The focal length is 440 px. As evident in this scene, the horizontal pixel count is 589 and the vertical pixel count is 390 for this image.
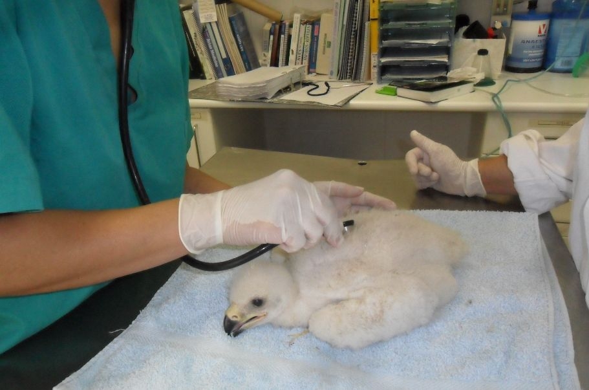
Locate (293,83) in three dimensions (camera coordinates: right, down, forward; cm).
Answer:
(0, -54, 212)

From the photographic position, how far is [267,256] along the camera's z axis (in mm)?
961

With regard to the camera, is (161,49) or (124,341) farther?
(161,49)

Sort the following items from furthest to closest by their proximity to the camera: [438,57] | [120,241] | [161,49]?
[438,57]
[161,49]
[120,241]

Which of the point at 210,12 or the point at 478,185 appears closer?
the point at 478,185

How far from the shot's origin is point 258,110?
2670 millimetres

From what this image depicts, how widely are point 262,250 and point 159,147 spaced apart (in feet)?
1.28

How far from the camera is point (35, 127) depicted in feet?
2.33

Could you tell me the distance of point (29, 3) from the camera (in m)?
0.69

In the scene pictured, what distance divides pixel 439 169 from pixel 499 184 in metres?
0.16

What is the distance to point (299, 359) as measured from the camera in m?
0.74

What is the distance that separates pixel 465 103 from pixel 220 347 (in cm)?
141

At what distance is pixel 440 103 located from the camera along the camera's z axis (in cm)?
176

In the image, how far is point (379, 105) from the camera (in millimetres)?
1839

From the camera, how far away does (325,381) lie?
69 cm

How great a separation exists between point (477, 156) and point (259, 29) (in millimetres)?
1355

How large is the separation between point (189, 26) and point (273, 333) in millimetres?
1882

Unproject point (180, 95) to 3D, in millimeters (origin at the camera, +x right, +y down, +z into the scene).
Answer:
(-278, -242, 1073)

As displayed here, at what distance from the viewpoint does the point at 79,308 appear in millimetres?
847

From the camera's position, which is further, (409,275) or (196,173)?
(196,173)

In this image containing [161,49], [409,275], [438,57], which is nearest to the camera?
[409,275]

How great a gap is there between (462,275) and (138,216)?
0.64 metres

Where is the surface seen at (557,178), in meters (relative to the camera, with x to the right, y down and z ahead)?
(0.65, -0.04, 1.08)
